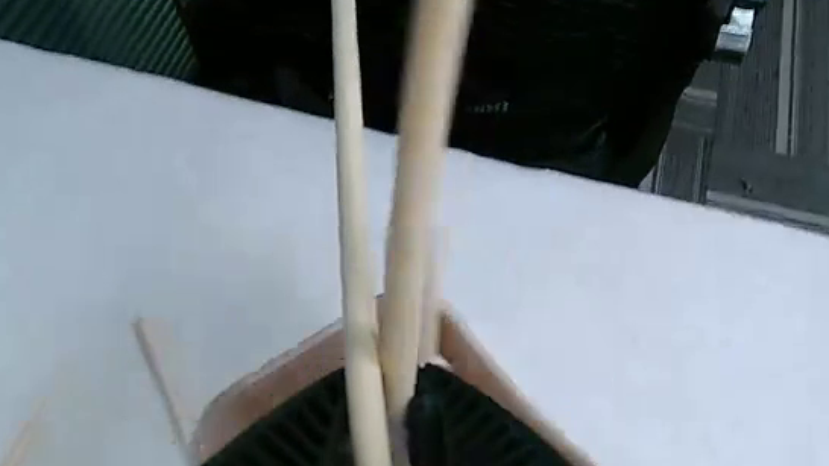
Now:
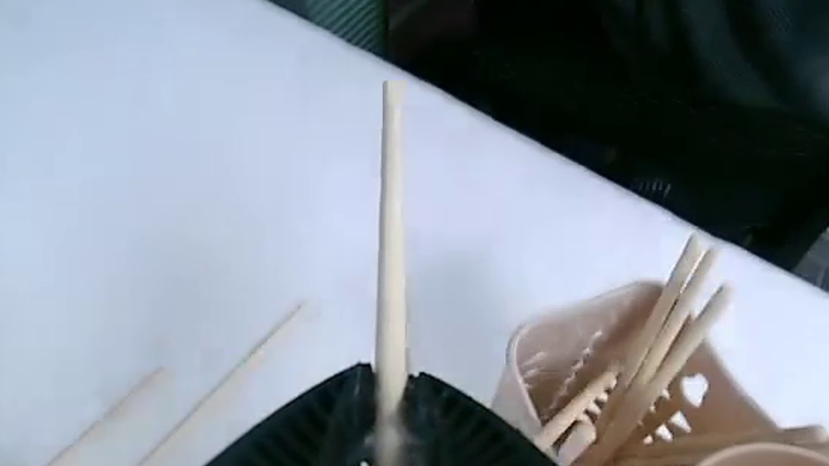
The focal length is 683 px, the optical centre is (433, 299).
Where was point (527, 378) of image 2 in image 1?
out of view
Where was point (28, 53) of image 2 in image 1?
out of view
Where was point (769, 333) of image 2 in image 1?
[613, 258]
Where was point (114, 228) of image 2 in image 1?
out of view
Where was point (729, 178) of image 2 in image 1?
[562, 78]
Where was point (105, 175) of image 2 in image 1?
out of view
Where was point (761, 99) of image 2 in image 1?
out of view
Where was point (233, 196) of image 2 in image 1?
out of view
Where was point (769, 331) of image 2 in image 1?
[612, 256]
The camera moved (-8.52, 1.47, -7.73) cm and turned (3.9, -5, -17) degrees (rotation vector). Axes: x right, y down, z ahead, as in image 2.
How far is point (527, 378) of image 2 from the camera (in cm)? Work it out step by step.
In image 1: out of view, so can't triangulate
Depth by eye ≈ 28.2 cm
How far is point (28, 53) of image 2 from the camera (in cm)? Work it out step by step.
In image 1: out of view, so can't triangulate
Depth by eye ≈ 51.7 cm
